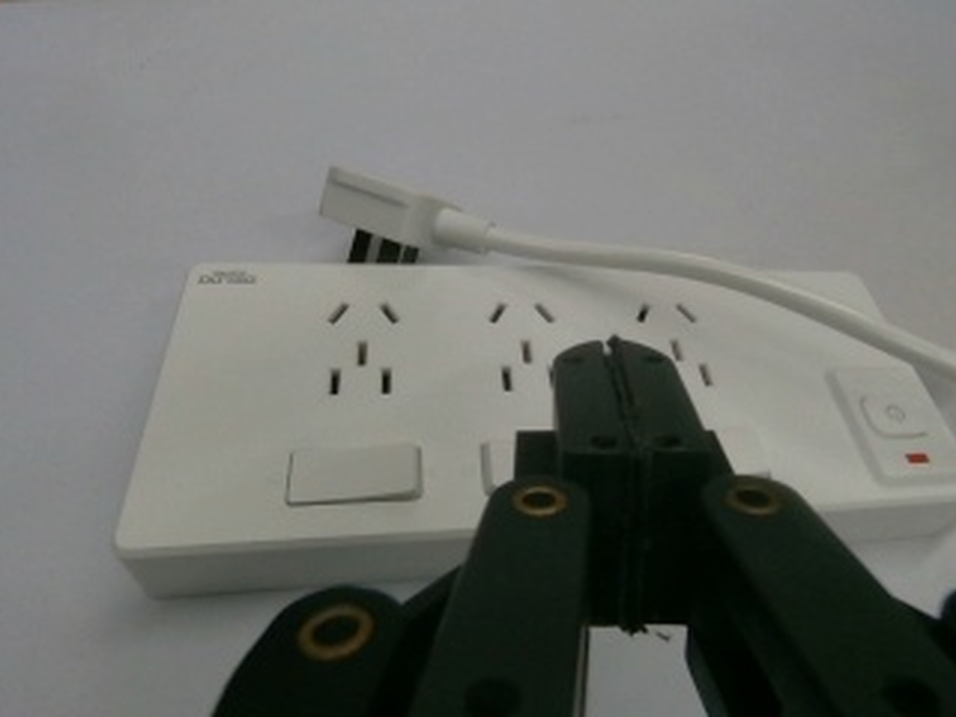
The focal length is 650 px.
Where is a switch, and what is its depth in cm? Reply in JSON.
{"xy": [371, 473], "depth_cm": 14.9}
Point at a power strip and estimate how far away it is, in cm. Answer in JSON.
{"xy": [354, 383], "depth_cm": 16.5}
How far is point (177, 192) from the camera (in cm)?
23.4
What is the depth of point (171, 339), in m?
0.165
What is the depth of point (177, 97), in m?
0.270
